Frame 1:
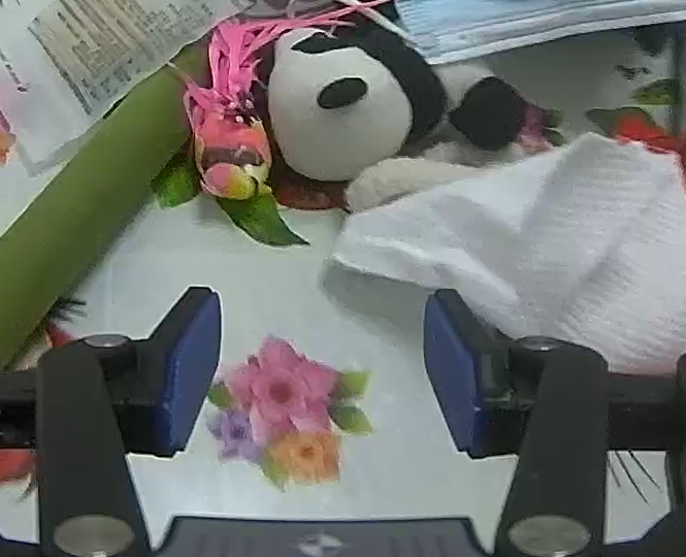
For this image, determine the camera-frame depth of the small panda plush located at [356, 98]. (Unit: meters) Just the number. 0.282
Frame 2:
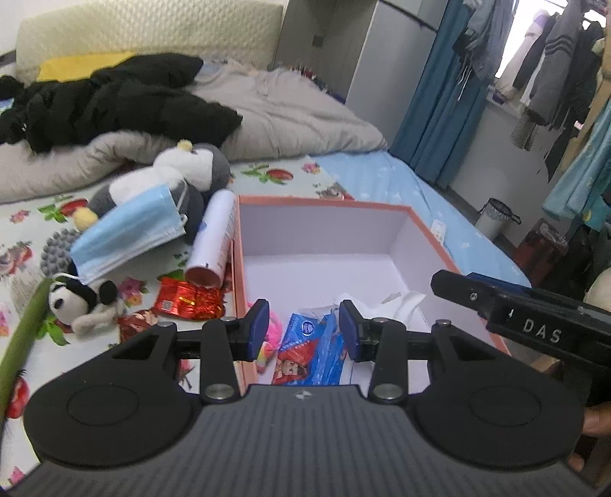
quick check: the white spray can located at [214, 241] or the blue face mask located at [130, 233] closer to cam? blue face mask
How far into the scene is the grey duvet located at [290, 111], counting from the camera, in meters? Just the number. 0.884
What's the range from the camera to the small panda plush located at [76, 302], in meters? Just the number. 0.281
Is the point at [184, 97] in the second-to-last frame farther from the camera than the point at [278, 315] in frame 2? no
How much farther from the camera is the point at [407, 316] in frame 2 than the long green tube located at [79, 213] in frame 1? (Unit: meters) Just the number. 0.060
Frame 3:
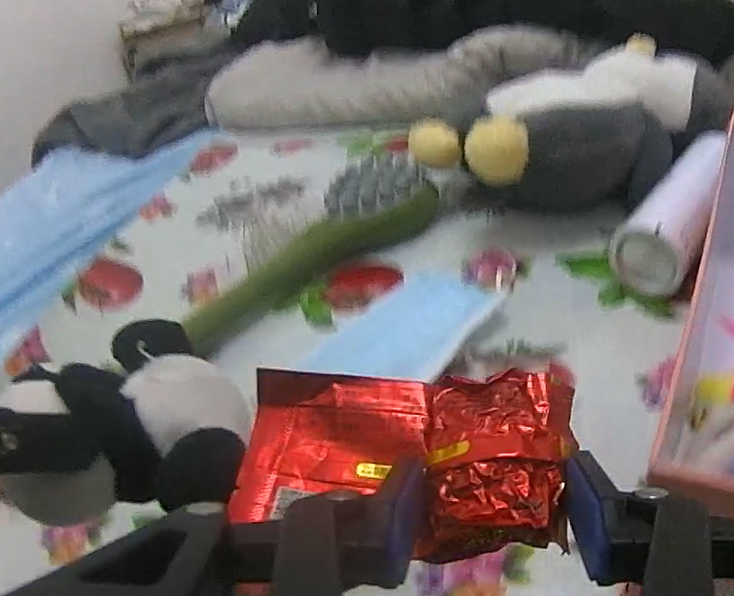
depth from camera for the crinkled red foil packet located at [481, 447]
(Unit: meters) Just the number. 0.159
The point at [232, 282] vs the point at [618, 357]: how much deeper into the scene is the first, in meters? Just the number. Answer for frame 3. 0.157
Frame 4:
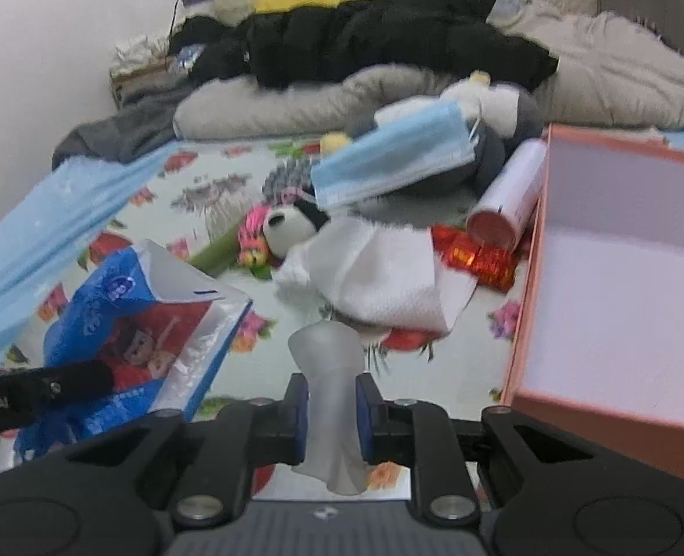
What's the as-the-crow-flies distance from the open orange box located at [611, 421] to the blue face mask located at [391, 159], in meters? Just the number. 0.343
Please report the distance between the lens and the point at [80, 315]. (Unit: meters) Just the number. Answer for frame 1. 0.271
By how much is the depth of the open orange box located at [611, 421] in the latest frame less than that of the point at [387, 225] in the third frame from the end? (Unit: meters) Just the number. 0.352
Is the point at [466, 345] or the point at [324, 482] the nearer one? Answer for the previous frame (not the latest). point at [324, 482]
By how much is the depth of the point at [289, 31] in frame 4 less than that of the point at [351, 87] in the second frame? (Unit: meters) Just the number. 1.050
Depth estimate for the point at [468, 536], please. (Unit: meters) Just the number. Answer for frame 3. 0.148
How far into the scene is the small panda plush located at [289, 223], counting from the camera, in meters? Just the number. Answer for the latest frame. 0.435
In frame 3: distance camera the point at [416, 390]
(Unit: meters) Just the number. 0.183
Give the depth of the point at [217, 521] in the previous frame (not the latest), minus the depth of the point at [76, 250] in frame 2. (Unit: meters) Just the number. -0.210
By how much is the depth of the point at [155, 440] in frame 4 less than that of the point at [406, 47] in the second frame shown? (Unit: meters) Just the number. 1.627
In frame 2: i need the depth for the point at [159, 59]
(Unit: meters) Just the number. 0.694
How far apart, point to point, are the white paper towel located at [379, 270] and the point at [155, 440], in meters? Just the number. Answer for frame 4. 0.318
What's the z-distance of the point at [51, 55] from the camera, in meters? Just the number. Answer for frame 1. 0.316
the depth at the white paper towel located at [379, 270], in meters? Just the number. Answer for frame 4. 0.385
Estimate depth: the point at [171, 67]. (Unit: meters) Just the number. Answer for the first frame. 0.304
